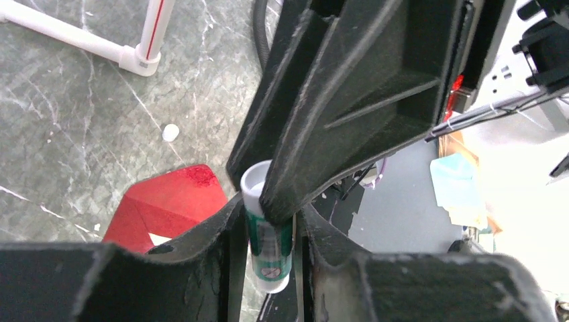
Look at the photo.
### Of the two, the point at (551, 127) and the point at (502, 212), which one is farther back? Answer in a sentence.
The point at (502, 212) is the farther one.

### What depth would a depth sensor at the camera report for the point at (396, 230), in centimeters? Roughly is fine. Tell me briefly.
66 centimetres from the camera.

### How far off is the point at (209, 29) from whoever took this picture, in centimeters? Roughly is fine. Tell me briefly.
Roughly 54 centimetres.

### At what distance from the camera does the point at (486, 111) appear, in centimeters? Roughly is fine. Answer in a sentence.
I'd estimate 71 centimetres.

